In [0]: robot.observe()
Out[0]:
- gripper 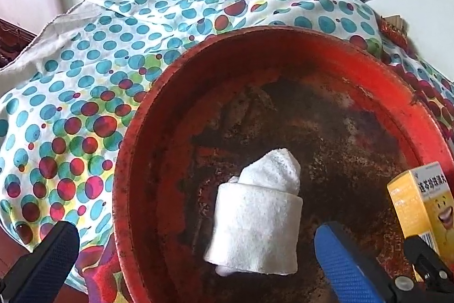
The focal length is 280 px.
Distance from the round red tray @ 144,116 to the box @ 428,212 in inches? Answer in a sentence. As the crow flies, the box @ 428,212 to the round red tray @ 144,116 is 9.6 inches.
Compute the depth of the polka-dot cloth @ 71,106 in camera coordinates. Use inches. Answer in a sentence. Along the camera's viewing axis, the polka-dot cloth @ 71,106 is 13.2 inches out.
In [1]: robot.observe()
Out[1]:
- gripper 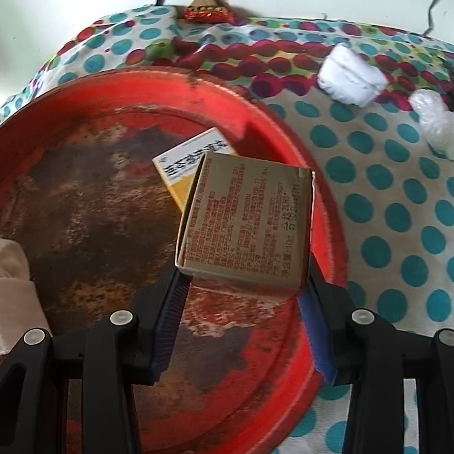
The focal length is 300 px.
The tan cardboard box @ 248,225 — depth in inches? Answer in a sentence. Relative to the camera, the tan cardboard box @ 248,225 sits at a depth of 3.9 inches.
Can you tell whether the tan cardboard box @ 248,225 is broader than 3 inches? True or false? false
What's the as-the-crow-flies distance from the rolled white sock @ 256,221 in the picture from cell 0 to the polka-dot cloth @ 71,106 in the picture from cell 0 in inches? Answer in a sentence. The distance from the rolled white sock @ 256,221 in the picture from cell 0 to the polka-dot cloth @ 71,106 in the picture from cell 0 is 11.2 inches.
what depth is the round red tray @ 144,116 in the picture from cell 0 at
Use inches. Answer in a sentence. The distance between the lens and the round red tray @ 144,116 in the picture from cell 0 is 7.2 inches.
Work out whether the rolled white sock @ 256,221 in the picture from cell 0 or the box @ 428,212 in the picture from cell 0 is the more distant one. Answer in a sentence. Of the pair the rolled white sock @ 256,221 in the picture from cell 0 and the box @ 428,212 in the picture from cell 0, the one farther out is the box.
